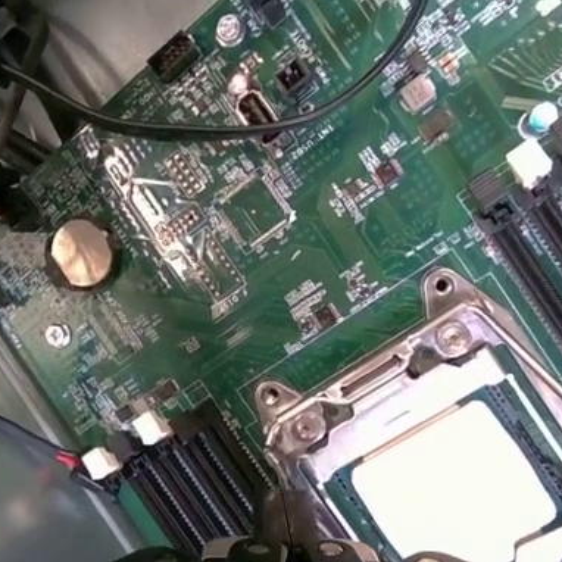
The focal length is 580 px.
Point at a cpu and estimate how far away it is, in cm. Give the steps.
Location: (459, 483)
Endpoints: (389, 540), (523, 456)
Size in pixels = √((523 - 389)² + (540 - 456)²) = 158 px
Real size ≈ 4.2 cm
Depth = focal length × real size / size in pixels = 580 × 4.2 / 158 = 15.4 cm
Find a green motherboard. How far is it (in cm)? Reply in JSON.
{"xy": [267, 219], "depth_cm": 16.2}
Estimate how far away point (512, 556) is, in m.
0.155
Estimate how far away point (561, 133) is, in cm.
12.5
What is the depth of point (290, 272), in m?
0.163
